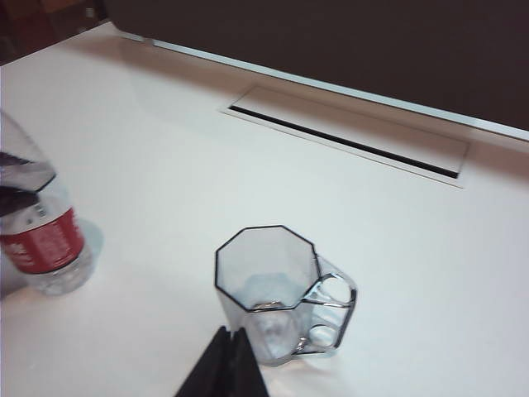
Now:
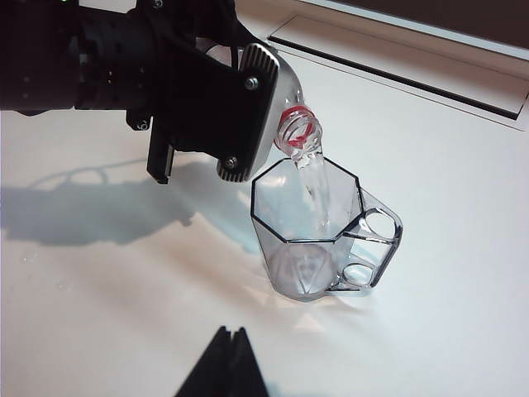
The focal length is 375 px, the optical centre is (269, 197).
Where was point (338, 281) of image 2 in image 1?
[304, 344]
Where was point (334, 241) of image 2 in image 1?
[294, 308]
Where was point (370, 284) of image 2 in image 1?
[334, 346]
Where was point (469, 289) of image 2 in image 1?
[427, 343]
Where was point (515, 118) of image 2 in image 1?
[455, 177]
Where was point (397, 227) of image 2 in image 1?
[352, 290]
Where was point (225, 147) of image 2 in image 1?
moved
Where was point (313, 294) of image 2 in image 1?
[280, 359]
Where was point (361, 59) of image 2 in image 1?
[316, 126]
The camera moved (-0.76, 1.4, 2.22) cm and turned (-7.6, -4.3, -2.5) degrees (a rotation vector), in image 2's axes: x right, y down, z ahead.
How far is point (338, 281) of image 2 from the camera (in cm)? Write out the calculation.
In image 1: (304, 344)
Lens distortion: small
With the camera's turn undone = (304, 344) rotated by (7.6, 4.3, 2.5) degrees = (325, 292)
Shift in x = 325 - 338 = -13 px
Pixels from centre = 325 - 269 = 56 px
Depth = (focal length × move right - pixels from centre × move ahead) / shift = (375 × (-0.76) - 56 × 2.22) / (-13) = (-285 - 124.32) / (-13) = -409.32 / (-13) = 31.5 cm
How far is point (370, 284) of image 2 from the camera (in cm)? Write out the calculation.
In image 1: (334, 346)
Lens distortion: small
With the camera's turn undone = (334, 346) rotated by (7.6, 4.3, 2.5) degrees = (355, 296)
Shift in x = 355 - 370 = -15 px
Pixels from centre = 355 - 269 = 86 px
Depth = (focal length × move right - pixels from centre × move ahead) / shift = (375 × (-0.76) - 86 × 2.22) / (-15) = (-285 - 190.92) / (-15) = -475.92 / (-15) = 31.7 cm
